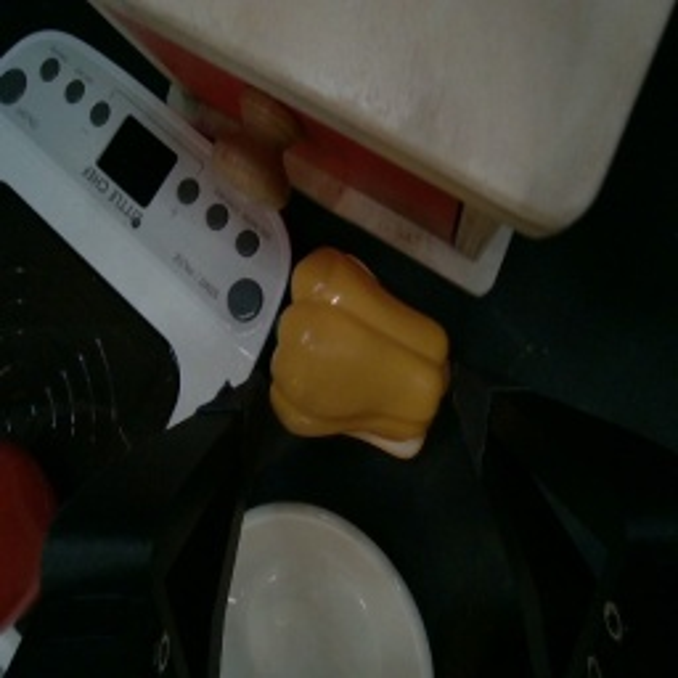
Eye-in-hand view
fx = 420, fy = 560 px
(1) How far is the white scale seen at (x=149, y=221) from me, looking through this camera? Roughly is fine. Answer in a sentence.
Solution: It's roughly 163 mm from the lens.
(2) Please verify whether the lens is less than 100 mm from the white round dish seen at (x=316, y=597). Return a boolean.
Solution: False
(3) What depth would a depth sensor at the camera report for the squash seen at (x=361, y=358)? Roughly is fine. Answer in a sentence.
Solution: It's roughly 135 mm from the lens.
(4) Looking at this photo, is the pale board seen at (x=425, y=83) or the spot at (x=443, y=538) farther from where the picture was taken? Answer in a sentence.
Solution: The more distant is the spot at (x=443, y=538).
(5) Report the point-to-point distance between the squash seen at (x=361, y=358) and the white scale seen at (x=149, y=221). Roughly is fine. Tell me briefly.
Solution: Just about 95 mm.
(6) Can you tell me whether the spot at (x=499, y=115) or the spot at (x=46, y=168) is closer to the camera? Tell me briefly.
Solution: The spot at (x=499, y=115), I think.
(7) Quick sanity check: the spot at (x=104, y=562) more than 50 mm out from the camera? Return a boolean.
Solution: True
